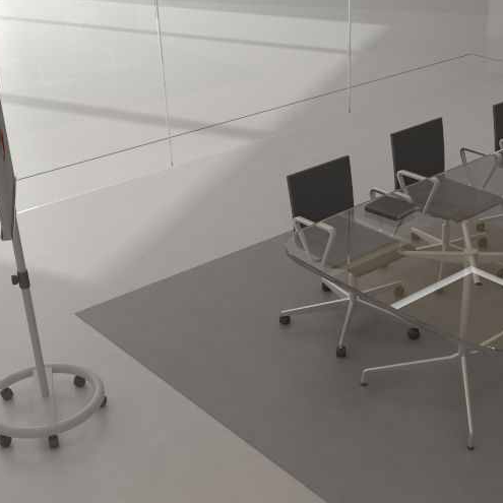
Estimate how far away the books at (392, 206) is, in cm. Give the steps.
Edge pixels: (368, 202), (411, 213)
True size ≈ 21.1 cm
Apparent size = √((411 - 368)² + (213 - 202)²) = 44 px
Focal length ≈ 900 px
Depth = focal length × true size / apparent size = 900 × 21.1 / 44 = 431.6 cm
